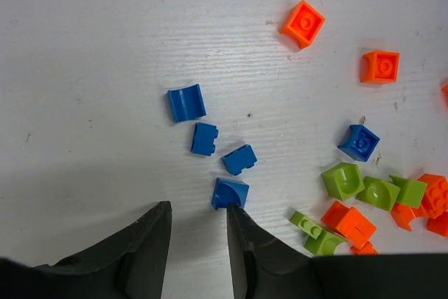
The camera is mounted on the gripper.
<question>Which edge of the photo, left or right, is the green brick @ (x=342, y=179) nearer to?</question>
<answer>right</answer>
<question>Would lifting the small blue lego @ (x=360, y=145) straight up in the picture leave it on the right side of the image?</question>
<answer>yes</answer>
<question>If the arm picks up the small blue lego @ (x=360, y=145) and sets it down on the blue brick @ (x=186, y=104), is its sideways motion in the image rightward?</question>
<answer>no</answer>
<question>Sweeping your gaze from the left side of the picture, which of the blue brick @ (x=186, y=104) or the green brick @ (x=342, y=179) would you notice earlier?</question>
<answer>the blue brick</answer>
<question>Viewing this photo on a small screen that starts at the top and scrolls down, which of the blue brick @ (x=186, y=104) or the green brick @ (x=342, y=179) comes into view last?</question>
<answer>the green brick</answer>
